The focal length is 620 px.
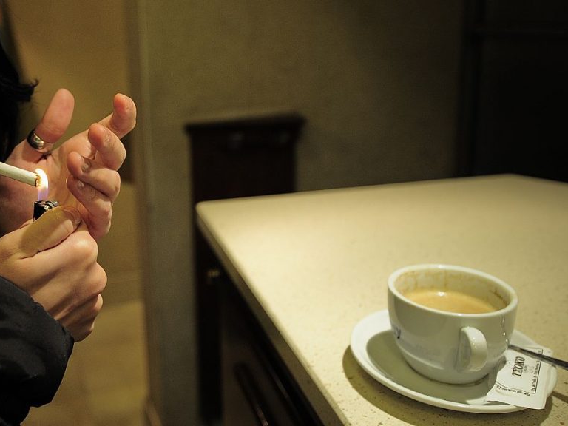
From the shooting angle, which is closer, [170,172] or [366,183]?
[170,172]

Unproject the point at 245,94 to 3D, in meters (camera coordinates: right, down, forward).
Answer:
(-0.11, -0.33, 1.71)

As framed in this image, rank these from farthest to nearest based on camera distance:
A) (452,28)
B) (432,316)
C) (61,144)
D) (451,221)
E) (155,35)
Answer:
(452,28), (155,35), (451,221), (61,144), (432,316)

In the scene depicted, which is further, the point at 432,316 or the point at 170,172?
the point at 170,172

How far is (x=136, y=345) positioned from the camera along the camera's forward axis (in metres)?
2.14

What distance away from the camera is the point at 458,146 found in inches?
82.9

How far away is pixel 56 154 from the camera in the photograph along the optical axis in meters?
0.79

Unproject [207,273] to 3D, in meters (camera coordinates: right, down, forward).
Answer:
(-0.22, 0.17, 1.74)

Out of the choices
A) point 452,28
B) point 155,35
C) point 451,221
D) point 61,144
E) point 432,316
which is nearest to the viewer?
point 432,316

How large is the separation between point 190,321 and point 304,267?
39.4 inches

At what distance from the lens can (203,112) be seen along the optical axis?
65.7 inches

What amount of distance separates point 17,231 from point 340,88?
1378 mm

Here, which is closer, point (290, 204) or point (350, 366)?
point (350, 366)

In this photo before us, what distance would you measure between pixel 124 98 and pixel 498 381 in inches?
18.0

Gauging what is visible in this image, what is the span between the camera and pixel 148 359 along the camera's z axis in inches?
73.2

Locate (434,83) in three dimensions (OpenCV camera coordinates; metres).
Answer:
(0.48, -0.41, 2.00)

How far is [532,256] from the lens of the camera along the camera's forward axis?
94cm

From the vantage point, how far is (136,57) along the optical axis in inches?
61.3

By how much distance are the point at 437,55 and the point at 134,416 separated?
146 cm

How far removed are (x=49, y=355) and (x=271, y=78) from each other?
4.18 feet

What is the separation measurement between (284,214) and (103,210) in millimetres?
482

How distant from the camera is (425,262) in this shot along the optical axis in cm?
90

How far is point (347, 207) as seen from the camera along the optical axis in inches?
44.7
